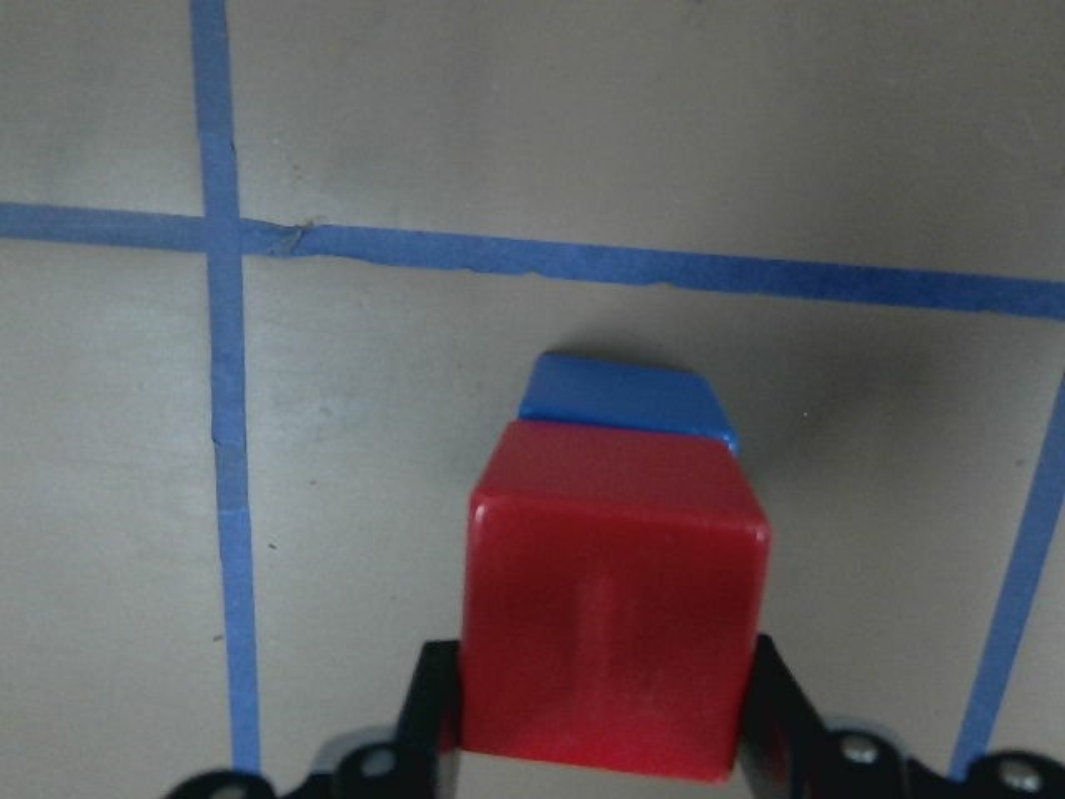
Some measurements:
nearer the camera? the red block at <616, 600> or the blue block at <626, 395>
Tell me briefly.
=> Looks like the red block.
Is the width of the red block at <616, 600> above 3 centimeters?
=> Yes
